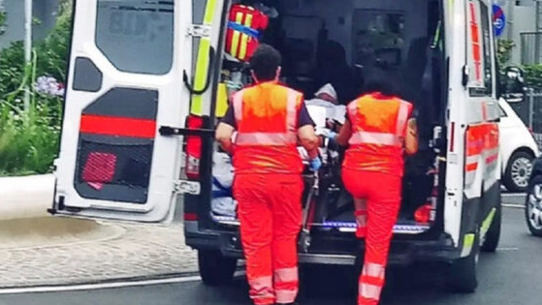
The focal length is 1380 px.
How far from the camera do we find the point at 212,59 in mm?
9189

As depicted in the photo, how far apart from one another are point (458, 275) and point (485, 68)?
5.52 feet

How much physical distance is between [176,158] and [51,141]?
3.85 meters

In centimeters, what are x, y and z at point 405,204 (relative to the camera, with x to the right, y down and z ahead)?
(100, 39, 1028)

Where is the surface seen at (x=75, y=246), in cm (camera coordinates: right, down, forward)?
(-170, 82, 1201)

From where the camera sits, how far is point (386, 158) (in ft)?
30.4

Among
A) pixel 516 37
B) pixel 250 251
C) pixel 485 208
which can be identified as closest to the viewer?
pixel 250 251

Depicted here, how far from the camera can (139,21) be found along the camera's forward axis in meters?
9.13

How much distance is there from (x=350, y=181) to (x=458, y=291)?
5.38 ft

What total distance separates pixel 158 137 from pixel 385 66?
311 centimetres

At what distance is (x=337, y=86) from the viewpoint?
11525 mm

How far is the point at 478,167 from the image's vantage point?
9.89 meters

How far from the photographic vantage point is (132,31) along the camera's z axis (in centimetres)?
914

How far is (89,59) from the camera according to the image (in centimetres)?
914

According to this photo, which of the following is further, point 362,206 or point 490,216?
point 490,216

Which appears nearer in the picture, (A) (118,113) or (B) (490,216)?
(A) (118,113)

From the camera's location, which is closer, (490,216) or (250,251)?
(250,251)

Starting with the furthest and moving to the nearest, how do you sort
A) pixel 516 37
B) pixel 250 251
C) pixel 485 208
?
1. pixel 516 37
2. pixel 485 208
3. pixel 250 251

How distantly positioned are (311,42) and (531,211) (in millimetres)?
3832

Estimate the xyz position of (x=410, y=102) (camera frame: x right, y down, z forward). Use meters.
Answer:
(1.11, -0.40, 10.97)

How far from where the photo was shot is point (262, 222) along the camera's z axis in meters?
9.06

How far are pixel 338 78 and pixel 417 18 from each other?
854 mm

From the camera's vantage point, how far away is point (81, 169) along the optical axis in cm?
921
